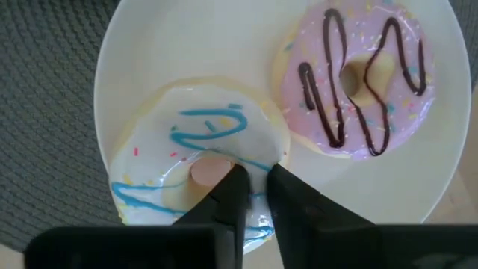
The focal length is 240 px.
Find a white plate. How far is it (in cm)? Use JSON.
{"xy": [158, 51], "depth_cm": 12.9}
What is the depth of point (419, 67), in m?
0.12
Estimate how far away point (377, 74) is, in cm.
11.9
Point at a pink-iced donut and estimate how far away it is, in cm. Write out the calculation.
Pixel: (359, 36)
Endpoints: (272, 79), (433, 79)
Span in the image = 433 − 272 = 161 px
Real span ≈ 7.8 cm
Distance = focal length × real span / span in the image = 240 × 7.8 / 161 = 11.6 cm
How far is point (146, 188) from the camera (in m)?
0.10
